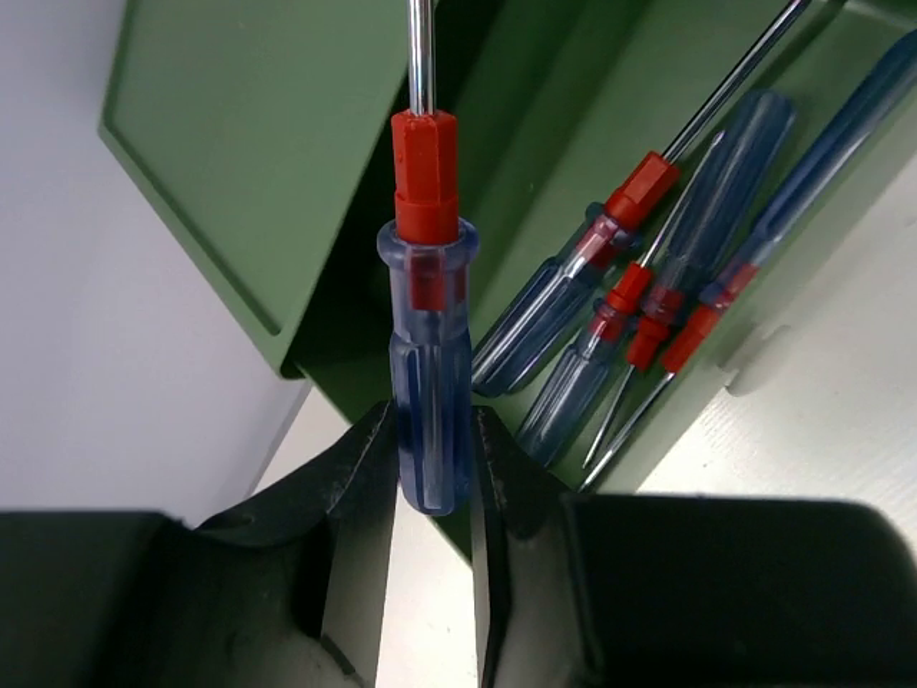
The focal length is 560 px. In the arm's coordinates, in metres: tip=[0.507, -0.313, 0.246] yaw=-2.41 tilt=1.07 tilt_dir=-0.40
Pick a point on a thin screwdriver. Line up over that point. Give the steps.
Thin screwdriver: at (427, 330)
Spot straight below the gripper: (447, 415)
Offset right in the picture ≈ 0.019 m (measured in the arm's xy plane; from this camera angle, the point appears left of the landing spot)
Offset up in the picture ≈ 0.021 m
Picture right, in the arm's axes = (cos(yaw), sin(yaw)) = (cos(-2.41), sin(-2.41)) = (-0.744, -0.668)
Picture up, in the arm's axes = (-sin(yaw), cos(yaw)) = (0.668, -0.744)
Move = offset right * picture right + offset up * picture up = 0.019 * (-0.744, -0.668) + 0.021 * (0.668, -0.744) = (0.000, -0.028) m
New position = tip + move = (0.507, -0.313) + (0.000, -0.028) = (0.507, -0.341) m
Length of the move = sqrt(0.000^2 + (-0.028)^2) = 0.028 m
Lined up before the move (within 0.02 m)? 0.028 >= 0.02, so no
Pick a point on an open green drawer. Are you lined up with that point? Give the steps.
Open green drawer: at (546, 115)
Spot straight below the gripper: (447, 415)
Offset right in the picture ≈ 0.000 m
Offset up in the picture ≈ 0.106 m
Picture right, in the arm's axes = (cos(yaw), sin(yaw)) = (cos(-2.41), sin(-2.41)) = (-0.744, -0.668)
Picture up, in the arm's axes = (-sin(yaw), cos(yaw)) = (0.668, -0.744)
Move = offset right * picture right + offset up * picture up = 0.000 * (-0.744, -0.668) + 0.106 * (0.668, -0.744) = (0.071, -0.079) m
New position = tip + move = (0.507, -0.313) + (0.071, -0.079) = (0.578, -0.392) m
Length of the move = sqrt(0.071^2 + (-0.079)^2) = 0.106 m
Lined up (within 0.02 m)? 0.106 >= 0.02, so no
